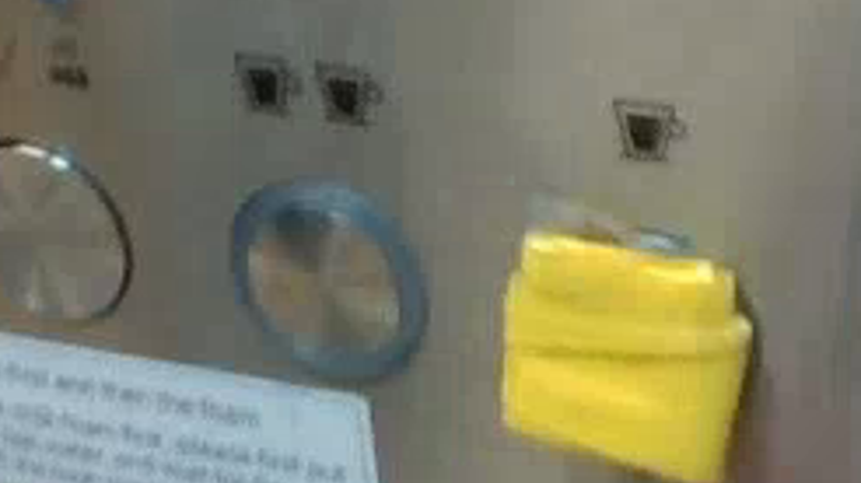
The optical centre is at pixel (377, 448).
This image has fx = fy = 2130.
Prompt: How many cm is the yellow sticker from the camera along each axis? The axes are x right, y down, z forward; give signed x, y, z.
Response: (2.1, -0.8, 18.5)

